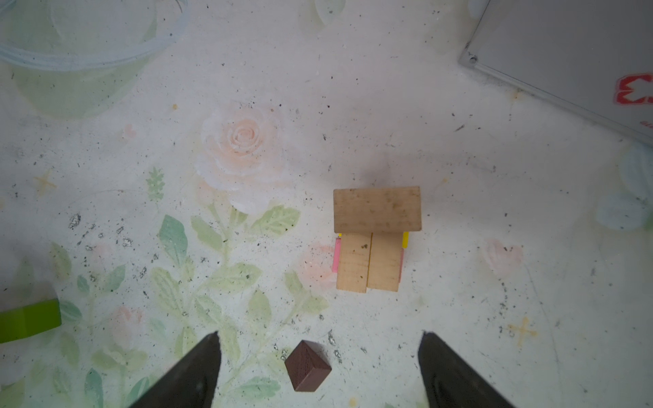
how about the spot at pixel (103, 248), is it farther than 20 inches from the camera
No
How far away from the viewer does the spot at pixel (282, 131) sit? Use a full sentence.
The image puts the spot at pixel (282, 131) at a depth of 9.5 inches.
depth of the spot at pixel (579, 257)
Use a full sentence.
The spot at pixel (579, 257) has a depth from the camera of 8.3 inches.
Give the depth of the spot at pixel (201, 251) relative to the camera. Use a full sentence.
The spot at pixel (201, 251) appears at a camera distance of 9.7 inches.
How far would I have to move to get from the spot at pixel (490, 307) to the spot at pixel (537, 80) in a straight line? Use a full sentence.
Going straight from the spot at pixel (490, 307) to the spot at pixel (537, 80) covers 7.8 inches.
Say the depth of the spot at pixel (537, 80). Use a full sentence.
The camera is separated from the spot at pixel (537, 80) by 8.0 inches.
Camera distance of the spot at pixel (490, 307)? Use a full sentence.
The distance between the camera and the spot at pixel (490, 307) comes out to 8.6 inches.
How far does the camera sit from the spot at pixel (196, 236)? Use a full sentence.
The distance between the lens and the spot at pixel (196, 236) is 9.7 inches.
